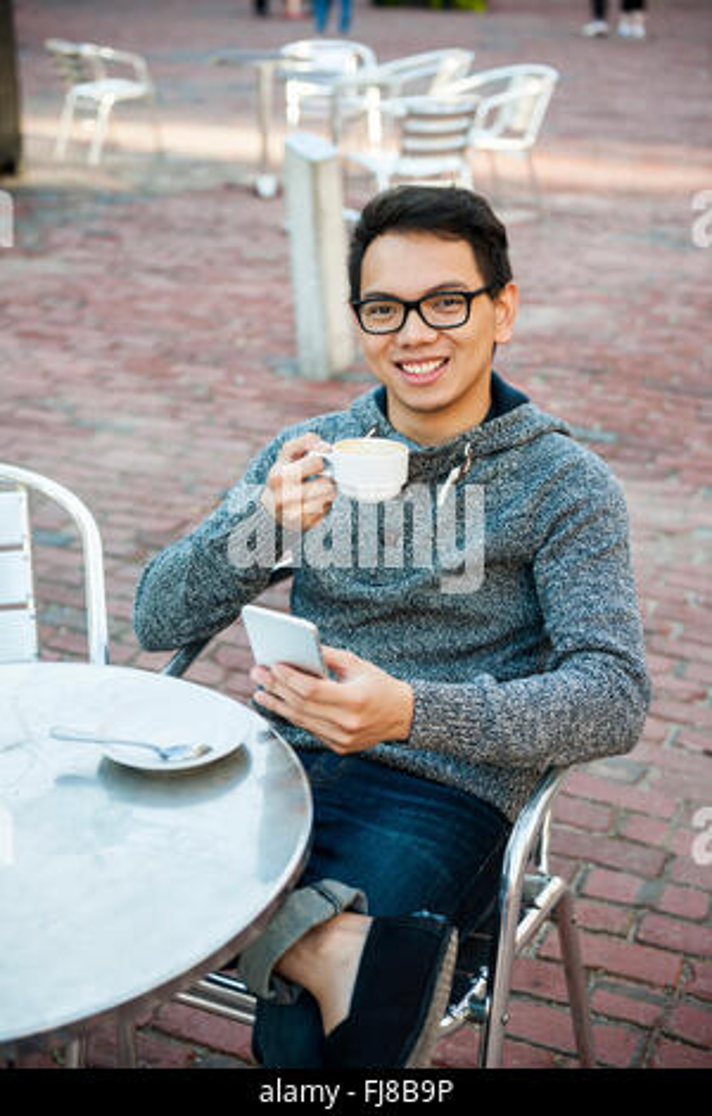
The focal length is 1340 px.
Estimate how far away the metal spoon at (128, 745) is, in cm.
179.6
